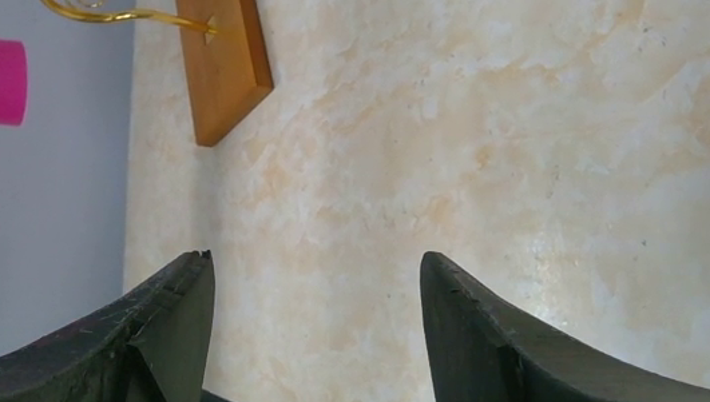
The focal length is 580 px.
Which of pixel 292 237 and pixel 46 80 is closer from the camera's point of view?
pixel 292 237

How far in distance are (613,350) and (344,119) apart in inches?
9.91

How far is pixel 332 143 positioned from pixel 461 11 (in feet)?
0.48

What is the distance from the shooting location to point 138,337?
89mm

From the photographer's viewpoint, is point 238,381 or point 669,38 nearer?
point 669,38

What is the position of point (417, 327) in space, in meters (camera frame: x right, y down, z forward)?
(0.041, 0.083, 0.387)

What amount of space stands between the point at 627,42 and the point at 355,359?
276mm

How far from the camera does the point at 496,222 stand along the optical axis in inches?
13.61

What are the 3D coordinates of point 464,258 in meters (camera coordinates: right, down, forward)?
(0.067, 0.035, 0.362)

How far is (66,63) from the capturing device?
790 mm

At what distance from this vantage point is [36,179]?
759 mm

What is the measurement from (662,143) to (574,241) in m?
0.07

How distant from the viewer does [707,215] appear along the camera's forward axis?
264 millimetres

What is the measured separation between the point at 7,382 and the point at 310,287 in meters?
0.41

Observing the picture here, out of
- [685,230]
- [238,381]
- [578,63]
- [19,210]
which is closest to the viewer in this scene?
[685,230]

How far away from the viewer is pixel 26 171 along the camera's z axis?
75.0 centimetres

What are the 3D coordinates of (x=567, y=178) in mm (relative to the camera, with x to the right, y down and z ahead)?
(113, -12, 314)

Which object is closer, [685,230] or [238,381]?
[685,230]

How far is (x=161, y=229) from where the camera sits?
0.69 meters

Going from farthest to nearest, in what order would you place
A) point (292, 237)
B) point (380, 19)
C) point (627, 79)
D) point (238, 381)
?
point (238, 381) > point (292, 237) > point (380, 19) > point (627, 79)

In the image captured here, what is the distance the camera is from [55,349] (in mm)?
83

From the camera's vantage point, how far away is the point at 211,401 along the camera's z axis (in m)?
0.58

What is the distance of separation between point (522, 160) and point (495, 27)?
85mm
